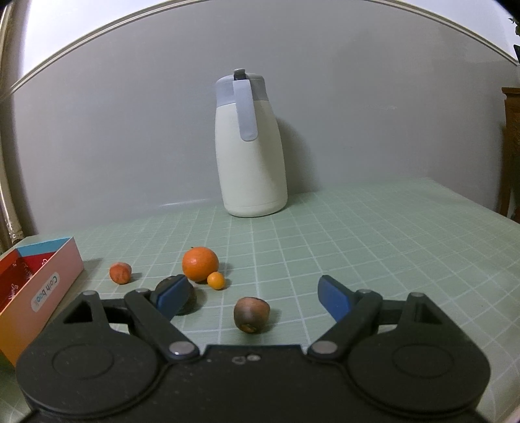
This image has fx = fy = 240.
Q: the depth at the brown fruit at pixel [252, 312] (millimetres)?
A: Approximately 185 mm.
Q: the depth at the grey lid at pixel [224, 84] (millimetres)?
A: Approximately 379 mm.
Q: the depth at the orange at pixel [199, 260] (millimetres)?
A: Approximately 261 mm.
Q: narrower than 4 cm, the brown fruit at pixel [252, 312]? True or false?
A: True.
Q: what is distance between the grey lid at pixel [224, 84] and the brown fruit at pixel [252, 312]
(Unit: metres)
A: Approximately 0.375 m.
